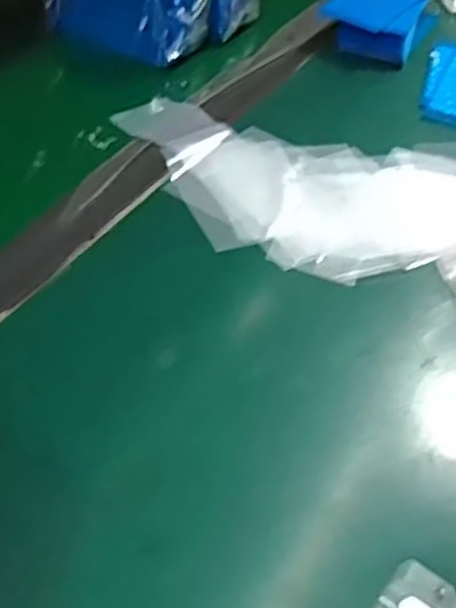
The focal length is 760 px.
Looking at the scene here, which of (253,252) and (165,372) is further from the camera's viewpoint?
(253,252)

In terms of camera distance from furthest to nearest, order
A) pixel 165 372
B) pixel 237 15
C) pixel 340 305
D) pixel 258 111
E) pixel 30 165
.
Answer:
pixel 237 15, pixel 258 111, pixel 30 165, pixel 340 305, pixel 165 372

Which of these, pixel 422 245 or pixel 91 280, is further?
pixel 422 245

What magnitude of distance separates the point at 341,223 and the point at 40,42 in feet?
1.109

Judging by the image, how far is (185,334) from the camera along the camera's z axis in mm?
403

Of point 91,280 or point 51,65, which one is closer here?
point 91,280

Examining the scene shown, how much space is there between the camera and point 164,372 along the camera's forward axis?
1.271 ft

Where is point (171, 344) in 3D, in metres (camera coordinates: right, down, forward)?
(-0.030, 0.021, 0.398)

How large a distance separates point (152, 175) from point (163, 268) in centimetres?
8.8

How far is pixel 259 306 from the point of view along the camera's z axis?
1.393 feet

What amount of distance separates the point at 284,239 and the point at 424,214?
9.7cm

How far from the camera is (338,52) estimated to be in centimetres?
64.9

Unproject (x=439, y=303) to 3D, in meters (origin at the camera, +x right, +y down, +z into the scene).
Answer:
(0.122, 0.000, 0.447)

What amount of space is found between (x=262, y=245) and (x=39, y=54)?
1.006 feet

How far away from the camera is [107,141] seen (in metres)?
0.537

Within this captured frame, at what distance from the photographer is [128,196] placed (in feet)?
1.605

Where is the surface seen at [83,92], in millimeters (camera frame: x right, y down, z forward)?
(-113, -166, 600)

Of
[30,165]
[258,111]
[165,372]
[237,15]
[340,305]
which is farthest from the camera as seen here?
[237,15]

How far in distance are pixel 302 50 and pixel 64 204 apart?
10.71 inches

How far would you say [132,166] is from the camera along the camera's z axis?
1.657ft

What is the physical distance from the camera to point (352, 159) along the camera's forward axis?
0.538m

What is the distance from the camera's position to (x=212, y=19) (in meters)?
0.636

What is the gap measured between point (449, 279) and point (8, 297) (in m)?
0.256
